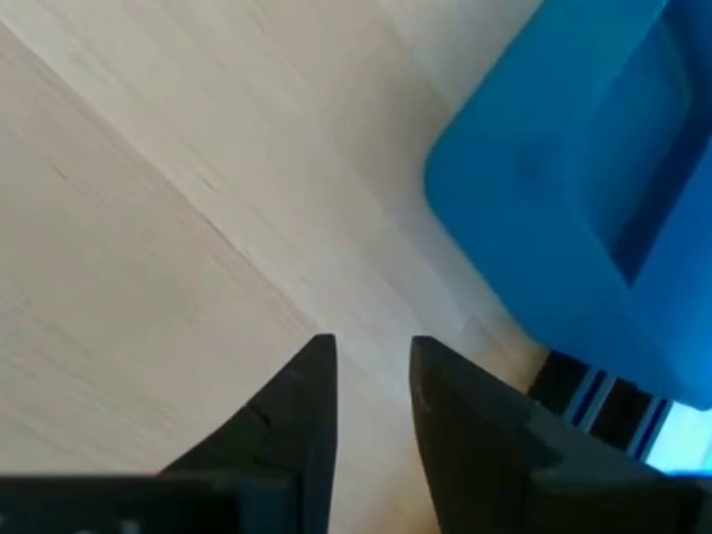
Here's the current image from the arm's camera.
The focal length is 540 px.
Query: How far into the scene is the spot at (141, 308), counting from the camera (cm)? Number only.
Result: 14
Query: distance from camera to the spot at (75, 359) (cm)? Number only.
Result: 13
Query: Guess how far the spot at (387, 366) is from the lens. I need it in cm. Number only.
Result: 19
